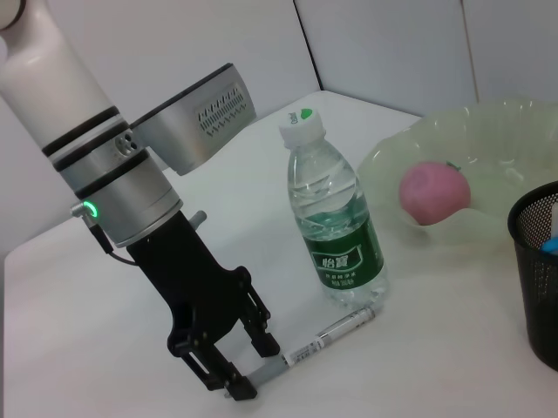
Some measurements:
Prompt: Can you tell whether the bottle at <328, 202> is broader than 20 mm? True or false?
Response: True

